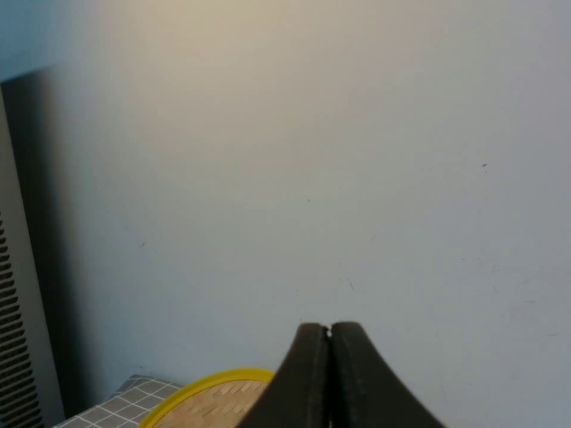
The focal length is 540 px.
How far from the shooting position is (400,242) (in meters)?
0.708

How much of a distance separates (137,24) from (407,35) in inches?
19.67

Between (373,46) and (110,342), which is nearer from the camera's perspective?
(373,46)

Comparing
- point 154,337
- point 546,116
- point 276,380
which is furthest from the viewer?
point 154,337

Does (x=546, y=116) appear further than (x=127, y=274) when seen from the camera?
No

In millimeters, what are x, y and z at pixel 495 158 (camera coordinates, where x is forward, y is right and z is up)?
(606, 239, 63)

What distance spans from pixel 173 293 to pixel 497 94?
694mm

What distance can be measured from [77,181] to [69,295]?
0.301 meters

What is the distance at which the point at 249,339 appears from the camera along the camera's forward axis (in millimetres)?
938

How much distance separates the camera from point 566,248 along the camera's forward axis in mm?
581

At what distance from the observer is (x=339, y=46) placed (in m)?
0.700

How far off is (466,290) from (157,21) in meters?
0.638

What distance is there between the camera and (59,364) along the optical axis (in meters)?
1.406

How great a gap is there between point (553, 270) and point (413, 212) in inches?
7.00

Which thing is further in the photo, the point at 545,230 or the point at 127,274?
the point at 127,274

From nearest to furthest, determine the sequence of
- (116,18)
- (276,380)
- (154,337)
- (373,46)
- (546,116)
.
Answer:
1. (276,380)
2. (546,116)
3. (373,46)
4. (116,18)
5. (154,337)

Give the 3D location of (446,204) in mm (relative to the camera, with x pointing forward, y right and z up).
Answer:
(656, 198, 11)

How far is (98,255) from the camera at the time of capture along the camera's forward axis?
1172 millimetres

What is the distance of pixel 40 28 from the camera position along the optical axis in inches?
43.56

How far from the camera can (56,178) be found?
47.24 inches

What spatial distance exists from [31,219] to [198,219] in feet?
1.902

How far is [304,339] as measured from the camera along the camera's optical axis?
0.353ft

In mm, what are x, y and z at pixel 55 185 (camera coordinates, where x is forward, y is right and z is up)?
(1210, -502, 63)
